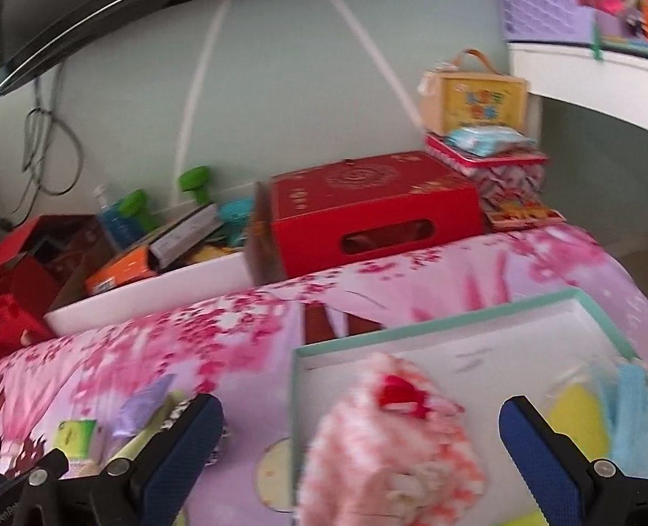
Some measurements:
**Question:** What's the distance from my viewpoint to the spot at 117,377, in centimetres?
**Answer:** 32.9

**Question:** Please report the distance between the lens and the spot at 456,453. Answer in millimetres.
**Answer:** 183

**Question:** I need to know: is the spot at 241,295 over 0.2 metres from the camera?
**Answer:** Yes.

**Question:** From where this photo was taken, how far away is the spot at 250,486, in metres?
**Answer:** 0.208

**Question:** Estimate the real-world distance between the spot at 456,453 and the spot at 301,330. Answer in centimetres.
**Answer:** 20.2

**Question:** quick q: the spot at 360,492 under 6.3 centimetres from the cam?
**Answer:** No.

